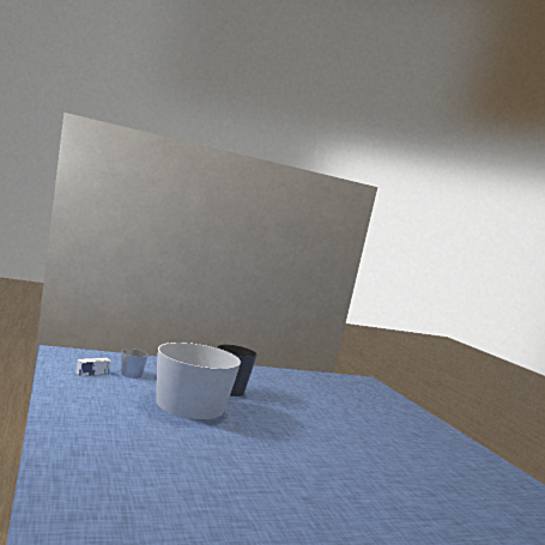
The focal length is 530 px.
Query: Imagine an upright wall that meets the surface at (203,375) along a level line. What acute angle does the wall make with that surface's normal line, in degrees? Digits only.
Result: 84
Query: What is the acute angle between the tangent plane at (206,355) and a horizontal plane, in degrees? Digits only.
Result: 84
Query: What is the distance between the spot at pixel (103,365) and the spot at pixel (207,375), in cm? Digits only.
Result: 26.0
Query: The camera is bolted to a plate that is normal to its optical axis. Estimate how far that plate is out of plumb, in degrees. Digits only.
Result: 5
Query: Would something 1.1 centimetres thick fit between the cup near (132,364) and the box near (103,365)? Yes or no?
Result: Yes.
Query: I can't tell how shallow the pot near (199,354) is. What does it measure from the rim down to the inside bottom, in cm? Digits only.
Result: 8.9
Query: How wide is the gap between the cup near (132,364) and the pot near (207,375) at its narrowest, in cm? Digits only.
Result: 7.6
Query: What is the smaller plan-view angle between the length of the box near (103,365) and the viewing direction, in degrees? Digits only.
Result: 41
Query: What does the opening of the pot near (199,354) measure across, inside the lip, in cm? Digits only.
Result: 14.4
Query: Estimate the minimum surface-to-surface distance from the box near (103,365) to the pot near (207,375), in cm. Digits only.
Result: 12.5
